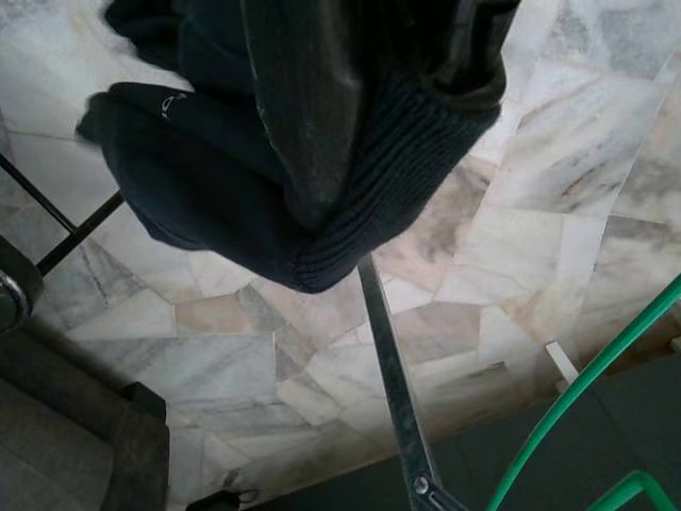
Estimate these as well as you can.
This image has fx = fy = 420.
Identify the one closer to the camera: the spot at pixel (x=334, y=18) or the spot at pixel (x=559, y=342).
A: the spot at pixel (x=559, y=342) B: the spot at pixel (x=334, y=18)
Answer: B: the spot at pixel (x=334, y=18)
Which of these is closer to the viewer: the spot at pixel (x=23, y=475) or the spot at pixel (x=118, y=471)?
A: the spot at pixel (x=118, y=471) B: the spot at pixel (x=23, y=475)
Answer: B: the spot at pixel (x=23, y=475)
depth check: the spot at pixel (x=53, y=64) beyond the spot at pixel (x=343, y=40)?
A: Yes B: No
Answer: A: Yes
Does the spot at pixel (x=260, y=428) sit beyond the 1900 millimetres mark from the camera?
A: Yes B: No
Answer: B: No
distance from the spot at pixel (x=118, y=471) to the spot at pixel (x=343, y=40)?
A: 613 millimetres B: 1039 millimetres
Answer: B: 1039 millimetres
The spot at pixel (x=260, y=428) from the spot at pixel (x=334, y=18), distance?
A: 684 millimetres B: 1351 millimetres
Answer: B: 1351 millimetres
